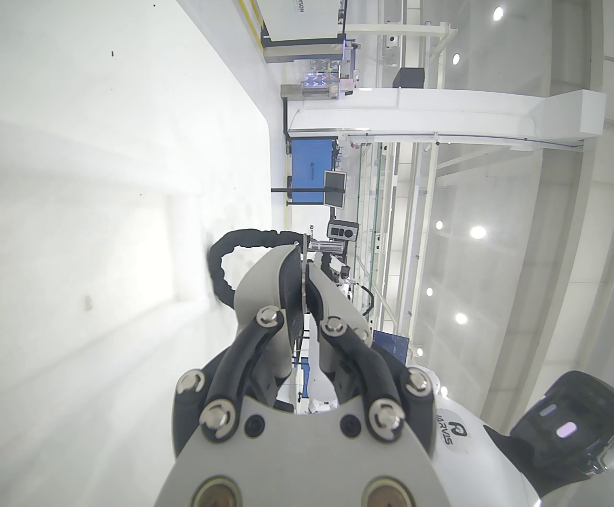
1. How much extra depth does the point at (x=248, y=131) have over the key blade at (x=303, y=280)?
A. 0.9 m B. 0.2 m C. 2.0 m D. 0.4 m
D
2. Between the point at (x=450, y=331) and the point at (x=488, y=90), which is further from where the shot was taken?
A. the point at (x=488, y=90) B. the point at (x=450, y=331)
B
3. Guess how far the point at (x=477, y=102) is from the lens.
A. 1.7 m B. 7.2 m C. 3.5 m D. 15.0 m
C
4. I need the actual distance from the key blade at (x=303, y=280) to the point at (x=477, y=102), not the on-screen one.
A. 5.1 m B. 1.3 m C. 0.7 m D. 2.6 m
A
5. Now find how far the point at (x=397, y=141) is from the point at (x=488, y=90).
A. 7.3 m B. 1.8 m C. 3.6 m D. 0.9 m
B
